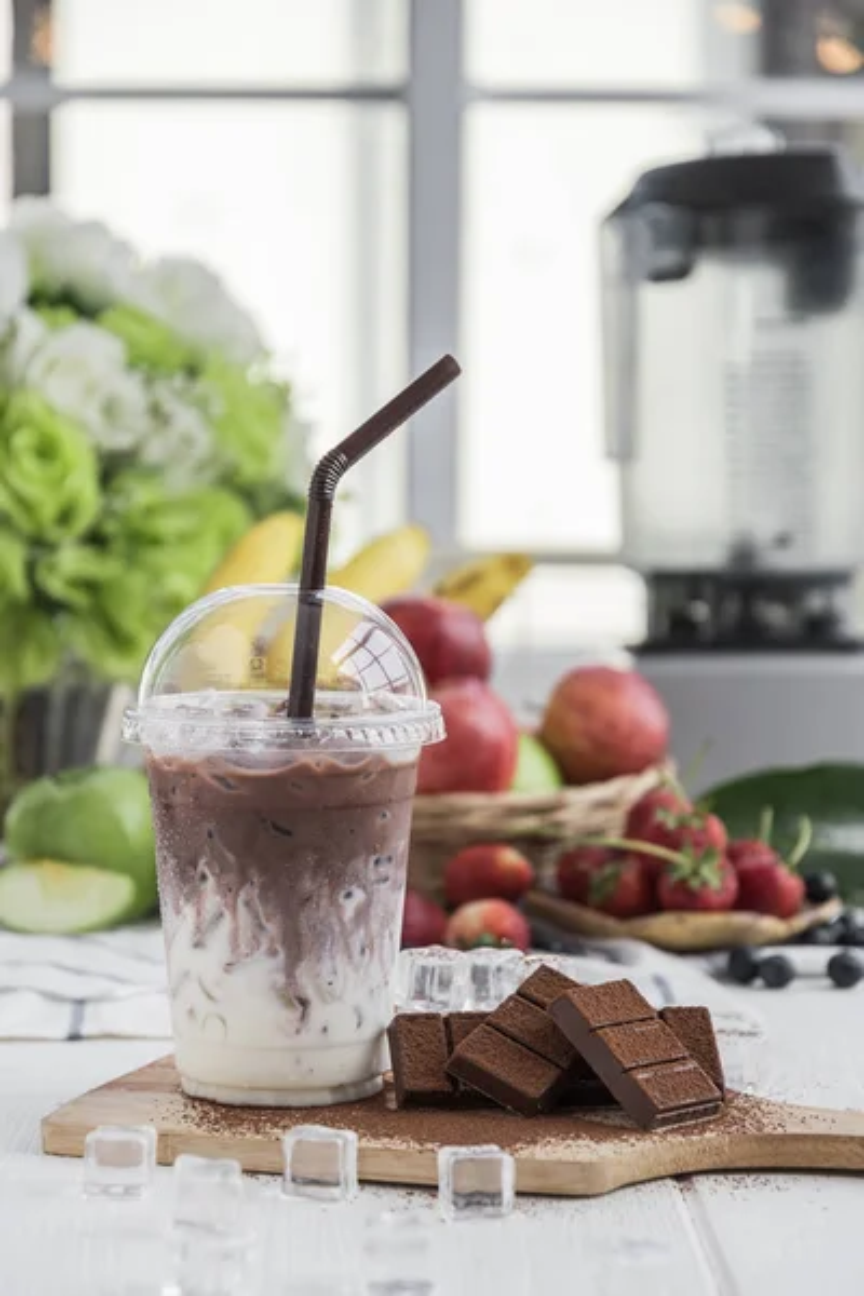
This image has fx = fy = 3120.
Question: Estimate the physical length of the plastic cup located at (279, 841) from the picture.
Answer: 165 mm

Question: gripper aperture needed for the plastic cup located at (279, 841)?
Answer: 80 mm

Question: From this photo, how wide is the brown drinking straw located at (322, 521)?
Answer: 7 mm

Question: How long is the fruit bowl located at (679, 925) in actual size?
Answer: 124 mm

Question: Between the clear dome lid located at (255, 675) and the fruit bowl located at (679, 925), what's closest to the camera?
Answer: the clear dome lid

